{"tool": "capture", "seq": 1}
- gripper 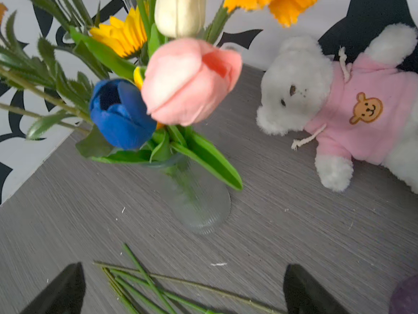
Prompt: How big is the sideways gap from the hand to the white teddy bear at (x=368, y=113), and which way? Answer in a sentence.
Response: Lining my fingers up with the white teddy bear at (x=368, y=113) takes a sideways move of 22.3cm to the right.

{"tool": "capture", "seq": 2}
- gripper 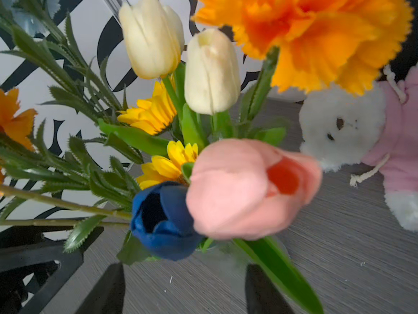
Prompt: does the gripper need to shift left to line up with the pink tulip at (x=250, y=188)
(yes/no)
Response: No

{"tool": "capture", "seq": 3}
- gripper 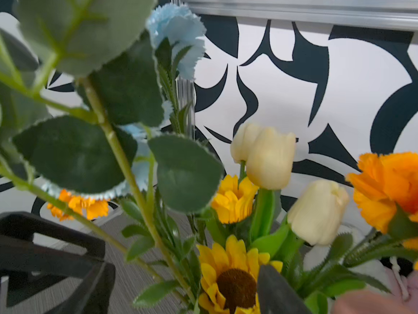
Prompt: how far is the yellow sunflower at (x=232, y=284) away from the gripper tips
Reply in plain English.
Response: Straight-line range from the fingertips to the yellow sunflower at (x=232, y=284): 11.3cm.

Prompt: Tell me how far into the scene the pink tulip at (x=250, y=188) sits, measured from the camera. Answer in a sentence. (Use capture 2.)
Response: The distance from the camera to the pink tulip at (x=250, y=188) is 6.5cm.

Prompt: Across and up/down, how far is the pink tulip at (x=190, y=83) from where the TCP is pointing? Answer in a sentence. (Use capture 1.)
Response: To line the gripper up with the pink tulip at (x=190, y=83), it should move 0.2cm to the left and 6.4cm up.

